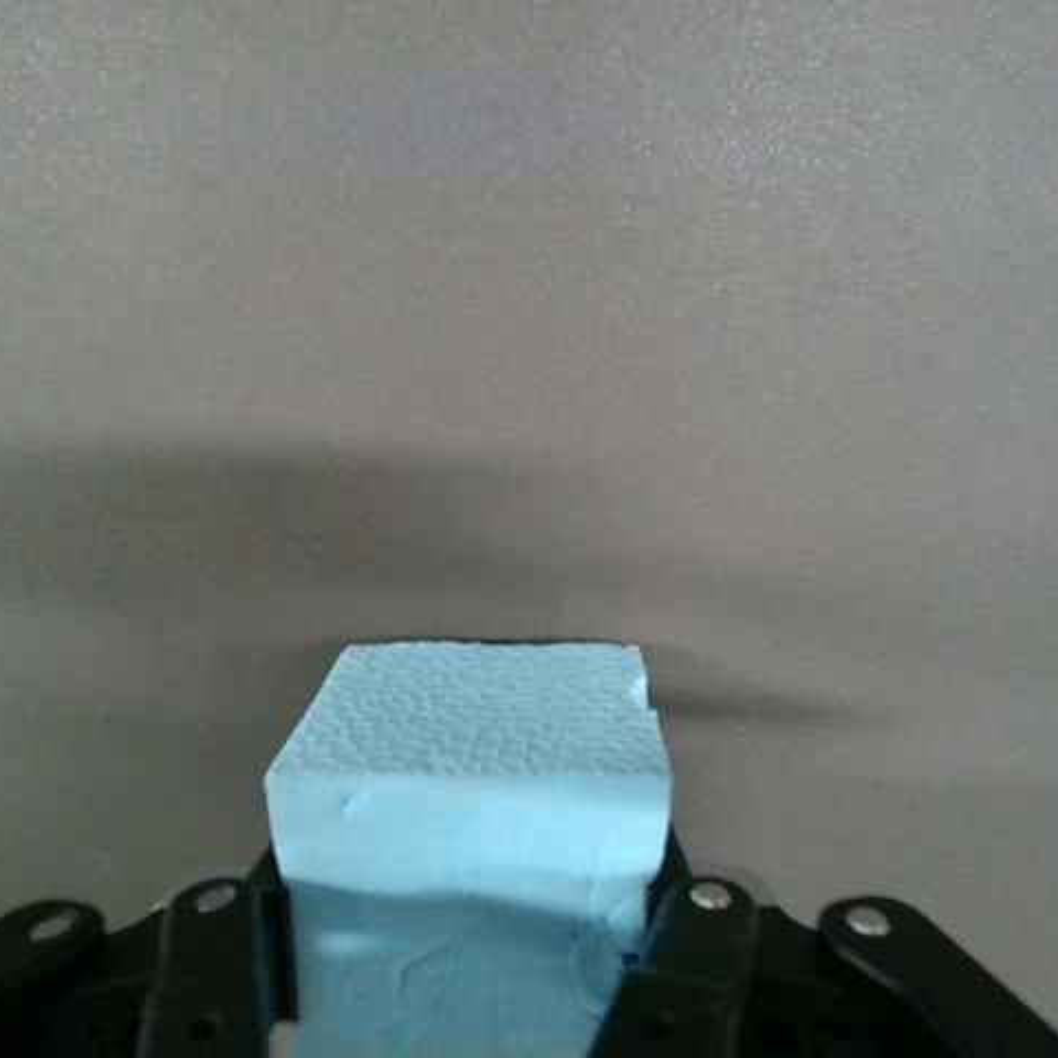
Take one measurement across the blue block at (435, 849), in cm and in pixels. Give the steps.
Real size ~ 5.4 cm
Edges: (276, 849), (662, 849)
Size in pixels = 662 - 276 = 386 px
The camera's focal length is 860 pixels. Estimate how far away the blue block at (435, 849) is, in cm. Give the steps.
Distance from the camera = focal length * real size / size in pixels = 860 * 5.4 / 386 = 12.0 cm
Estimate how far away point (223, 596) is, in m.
0.184
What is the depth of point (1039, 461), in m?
0.175
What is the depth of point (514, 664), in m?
0.165
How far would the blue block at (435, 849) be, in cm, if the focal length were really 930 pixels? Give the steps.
Distance from the camera = focal length * real size / size in pixels = 930 * 5.4 / 386 = 13.0 cm
